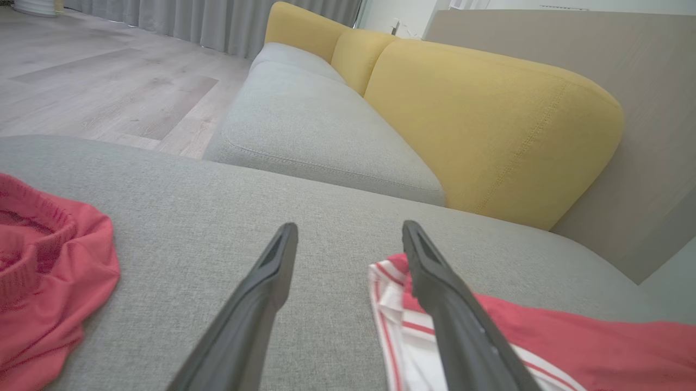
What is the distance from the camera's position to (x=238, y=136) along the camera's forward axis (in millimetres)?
520

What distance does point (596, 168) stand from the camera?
62.9 cm

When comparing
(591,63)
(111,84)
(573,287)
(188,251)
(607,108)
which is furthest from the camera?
(111,84)

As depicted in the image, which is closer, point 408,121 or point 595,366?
point 595,366

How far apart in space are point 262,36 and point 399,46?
8.311 feet

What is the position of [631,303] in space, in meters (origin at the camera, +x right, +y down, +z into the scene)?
(0.451, 0.153, 0.400)

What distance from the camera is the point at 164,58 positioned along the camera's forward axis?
2041mm

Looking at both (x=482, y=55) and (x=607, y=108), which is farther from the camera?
(x=482, y=55)

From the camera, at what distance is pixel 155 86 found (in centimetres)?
149.2

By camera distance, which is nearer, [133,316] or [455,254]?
[133,316]

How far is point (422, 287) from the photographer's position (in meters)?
0.083

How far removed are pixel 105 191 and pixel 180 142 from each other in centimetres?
99.9

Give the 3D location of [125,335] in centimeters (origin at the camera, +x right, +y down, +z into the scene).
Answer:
(-12.9, 7.4, 14.8)

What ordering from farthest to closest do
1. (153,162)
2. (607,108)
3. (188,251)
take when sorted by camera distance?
(607,108)
(153,162)
(188,251)

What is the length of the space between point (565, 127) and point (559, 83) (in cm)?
9.3

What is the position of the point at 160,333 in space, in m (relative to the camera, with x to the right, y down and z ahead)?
(-0.112, 0.076, 0.155)

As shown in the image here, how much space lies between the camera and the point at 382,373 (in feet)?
0.587

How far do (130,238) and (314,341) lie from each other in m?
0.163

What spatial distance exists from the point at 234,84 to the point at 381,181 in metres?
1.944

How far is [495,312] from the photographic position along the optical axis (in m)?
0.254

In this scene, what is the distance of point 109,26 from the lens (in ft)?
7.725

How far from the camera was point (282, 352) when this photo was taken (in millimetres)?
170

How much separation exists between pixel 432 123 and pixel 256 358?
0.903m
